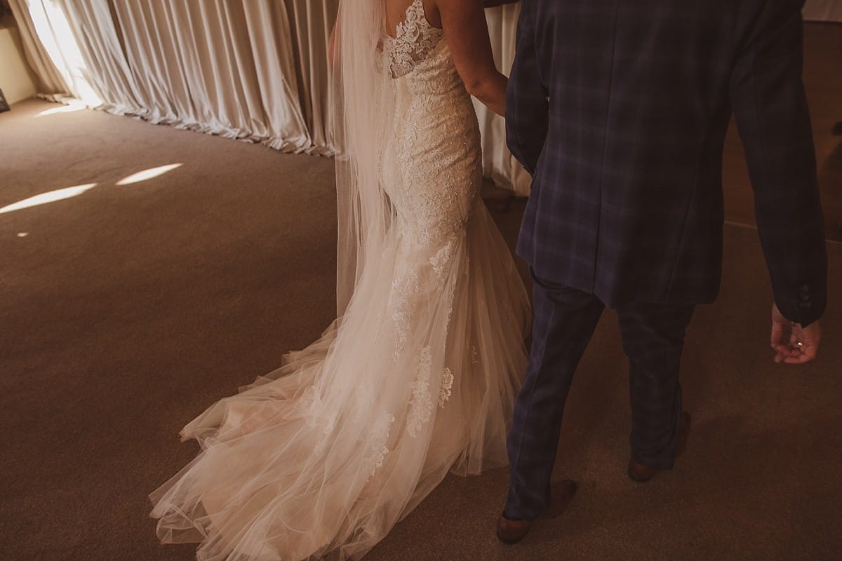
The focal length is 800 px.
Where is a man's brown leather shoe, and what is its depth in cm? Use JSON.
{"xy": [551, 511], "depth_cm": 212.9}
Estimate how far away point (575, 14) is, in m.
1.456
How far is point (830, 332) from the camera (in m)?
2.706
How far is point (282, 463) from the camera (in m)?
2.232
